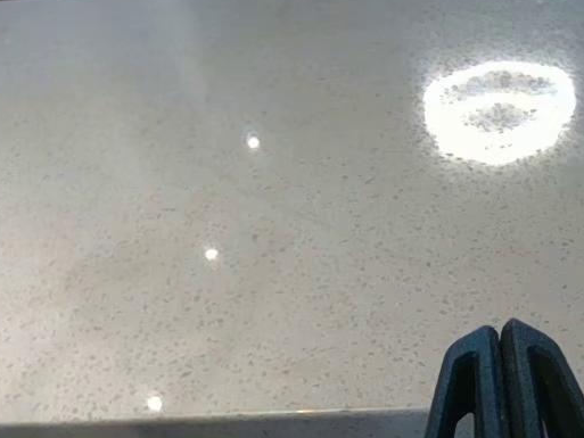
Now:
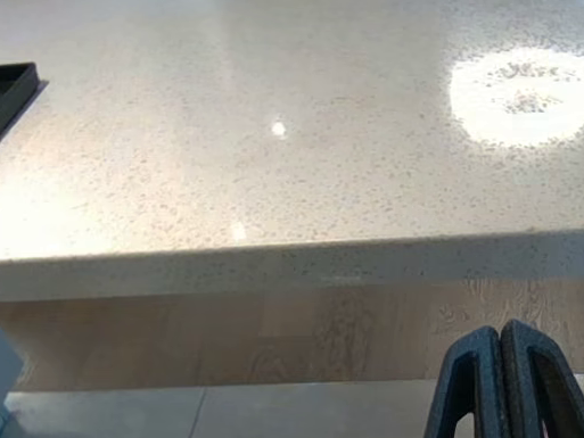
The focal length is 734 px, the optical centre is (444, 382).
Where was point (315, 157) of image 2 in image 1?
[120, 294]
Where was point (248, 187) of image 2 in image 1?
[34, 335]
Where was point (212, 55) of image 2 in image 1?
[44, 144]
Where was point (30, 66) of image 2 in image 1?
out of view
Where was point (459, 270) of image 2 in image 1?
out of view
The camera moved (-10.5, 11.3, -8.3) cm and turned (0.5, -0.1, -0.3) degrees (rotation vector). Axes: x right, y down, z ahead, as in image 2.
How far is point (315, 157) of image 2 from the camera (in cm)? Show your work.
In image 1: (120, 294)
Lens distortion: small
Corrected for the turn = (120, 294) rotated by (-0.5, 0.1, 0.3) degrees = (122, 299)
Disparity in x = 122 - 315 = -193 px
Pixels from centre = 122 - 444 = -322 px
Depth = (focal length * move right - pixels from centre * move ahead) / disparity = (734 * (-10.5) - (-322) * (-8.3)) / (-193) = (-7707 - 2672.6) / (-193) = -10379.6 / (-193) = 53.8 cm
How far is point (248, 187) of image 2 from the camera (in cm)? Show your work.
In image 1: (34, 335)
Lens distortion: small
Corrected for the turn = (34, 335) rotated by (-0.5, 0.1, 0.3) degrees = (36, 339)
Disparity in x = 36 - 248 = -212 px
Pixels from centre = 36 - 444 = -408 px
Depth = (focal length * move right - pixels from centre * move ahead) / disparity = (734 * (-10.5) - (-408) * (-8.3)) / (-212) = (-7707 - 3386.4) / (-212) = -11093.4 / (-212) = 52.3 cm
